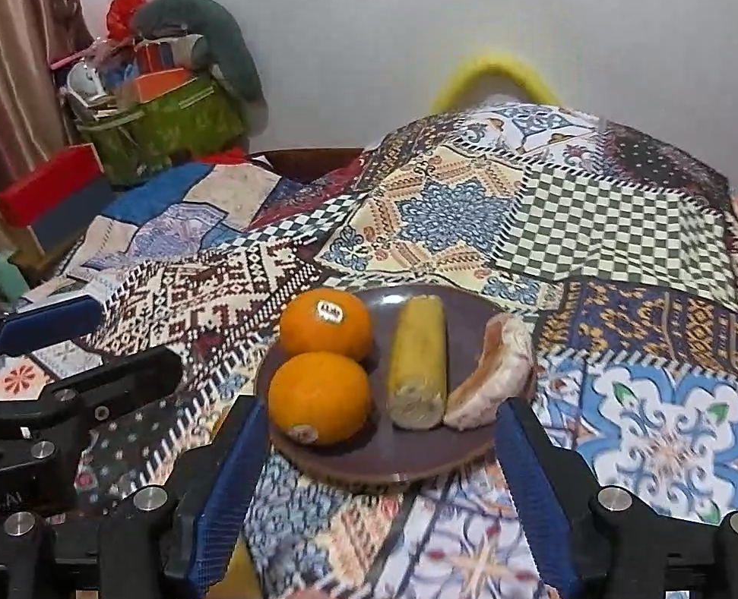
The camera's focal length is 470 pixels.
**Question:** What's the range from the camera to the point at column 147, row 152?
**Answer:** Roughly 1478mm.

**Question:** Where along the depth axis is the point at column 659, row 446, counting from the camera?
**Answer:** Roughly 244mm.

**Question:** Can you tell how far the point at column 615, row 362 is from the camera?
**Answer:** Roughly 296mm.

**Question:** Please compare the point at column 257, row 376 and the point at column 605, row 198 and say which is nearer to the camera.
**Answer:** The point at column 257, row 376.

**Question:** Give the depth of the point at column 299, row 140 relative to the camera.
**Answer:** Roughly 1757mm.

